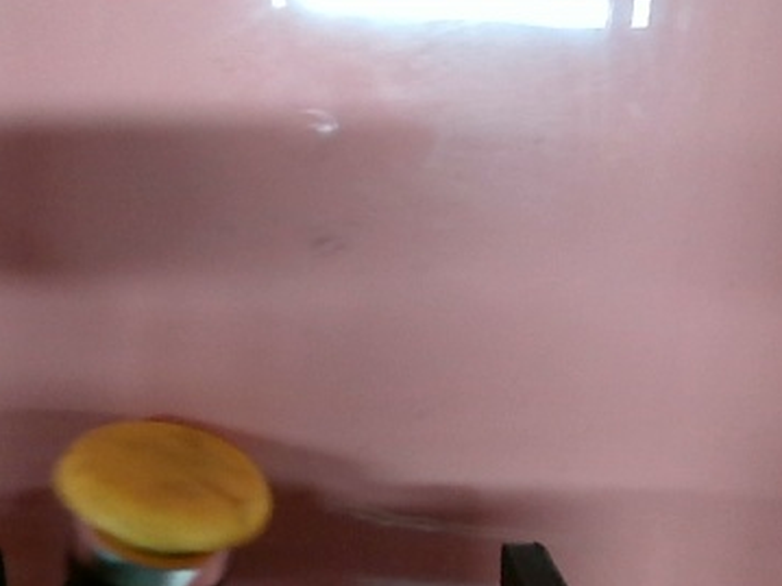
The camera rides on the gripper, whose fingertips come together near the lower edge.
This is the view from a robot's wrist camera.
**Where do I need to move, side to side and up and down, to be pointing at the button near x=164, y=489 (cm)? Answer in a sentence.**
Depth aside, aligning with the button near x=164, y=489 needs a move of 1.5 centimeters to the left and 2.2 centimeters up.

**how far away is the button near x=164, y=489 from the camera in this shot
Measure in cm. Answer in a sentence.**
The distance from the camera to the button near x=164, y=489 is 14.5 centimeters.

